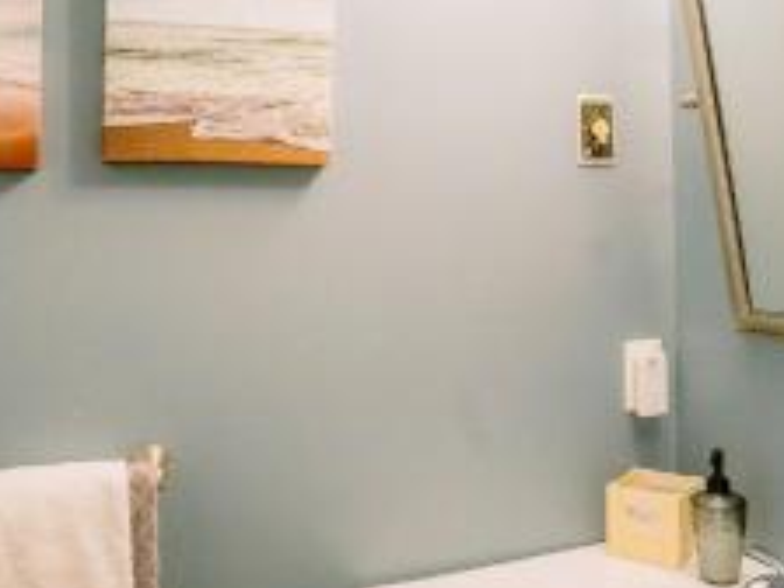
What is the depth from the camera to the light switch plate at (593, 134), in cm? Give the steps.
Edge pixels: (595, 94), (597, 165)
Actual size across the view ≈ 11.9 cm
Size in pixels = √((597 − 595)² + (165 − 94)²) = 71 px
Focal length ≈ 860 px
Distance = focal length × actual size / size in pixels = 860 × 11.9 / 71 = 144.1 cm
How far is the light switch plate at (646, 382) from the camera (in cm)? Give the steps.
Edge pixels: (645, 338), (647, 418)
Actual size across the view ≈ 13.6 cm
Size in pixels = √((647 − 645)² + (418 − 338)²) = 80 px
Distance = focal length × actual size / size in pixels = 860 × 13.6 / 80 = 146.2 cm
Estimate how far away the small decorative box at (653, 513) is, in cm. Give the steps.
Edge pixels: (653, 469), (653, 565)
Actual size across the view ≈ 15.1 cm
Size in pixels = 565 − 469 = 96 px
Distance = focal length × actual size / size in pixels = 860 × 15.1 / 96 = 135.3 cm
